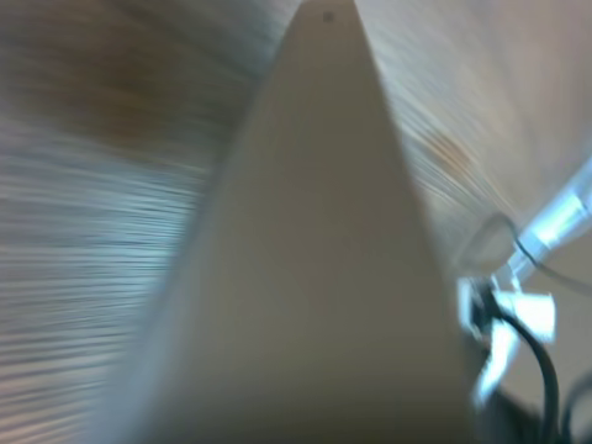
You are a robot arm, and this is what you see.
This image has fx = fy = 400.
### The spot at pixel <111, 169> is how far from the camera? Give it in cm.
In camera coordinates, the spot at pixel <111, 169> has a depth of 10.9 centimetres.

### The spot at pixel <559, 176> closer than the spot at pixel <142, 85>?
No.

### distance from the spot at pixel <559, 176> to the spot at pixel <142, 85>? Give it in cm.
From the spot at pixel <559, 176> to the spot at pixel <142, 85> it is 43.5 centimetres.

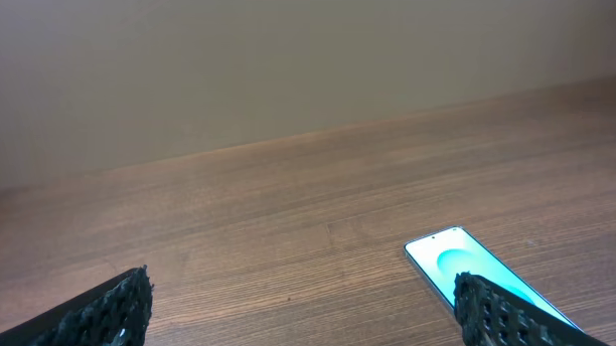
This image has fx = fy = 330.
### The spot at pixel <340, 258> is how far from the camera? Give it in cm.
In camera coordinates, the spot at pixel <340, 258> has a depth of 33.9 centimetres.

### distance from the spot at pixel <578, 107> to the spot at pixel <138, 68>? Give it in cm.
From the spot at pixel <578, 107> to the spot at pixel <138, 68> it is 75.9 centimetres.

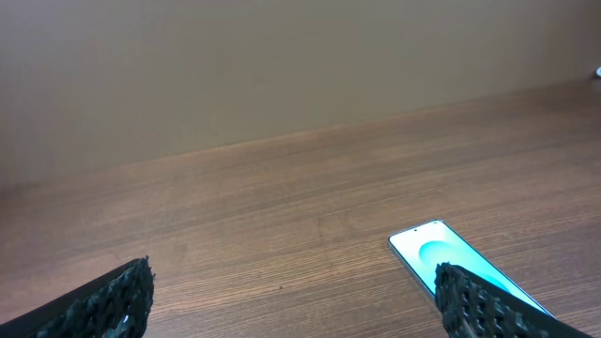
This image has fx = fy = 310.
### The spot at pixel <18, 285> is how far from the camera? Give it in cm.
In camera coordinates, the spot at pixel <18, 285> has a depth of 35.1 centimetres.

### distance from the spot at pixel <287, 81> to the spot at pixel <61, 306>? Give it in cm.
From the spot at pixel <287, 81> to the spot at pixel <61, 306> it is 54.4 centimetres.

